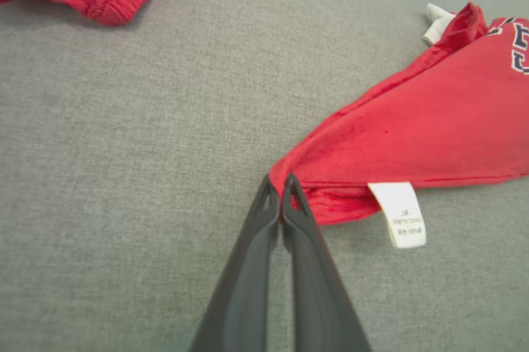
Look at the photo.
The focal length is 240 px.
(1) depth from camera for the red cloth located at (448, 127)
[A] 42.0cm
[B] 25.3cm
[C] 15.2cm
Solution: C
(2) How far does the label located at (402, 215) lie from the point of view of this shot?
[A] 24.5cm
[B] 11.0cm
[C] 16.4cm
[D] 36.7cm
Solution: B
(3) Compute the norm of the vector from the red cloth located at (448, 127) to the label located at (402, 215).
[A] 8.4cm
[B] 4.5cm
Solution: A
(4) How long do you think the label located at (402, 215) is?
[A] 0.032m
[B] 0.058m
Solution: A
